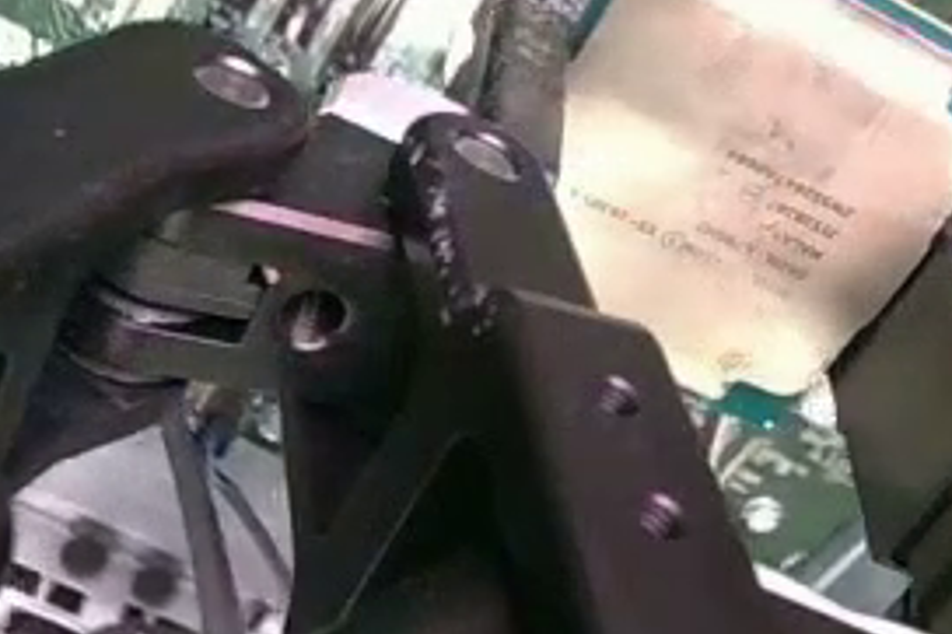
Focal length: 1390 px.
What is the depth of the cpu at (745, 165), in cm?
15.0
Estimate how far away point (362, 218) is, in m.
0.106
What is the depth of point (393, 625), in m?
0.072
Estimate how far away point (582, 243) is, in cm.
14.6
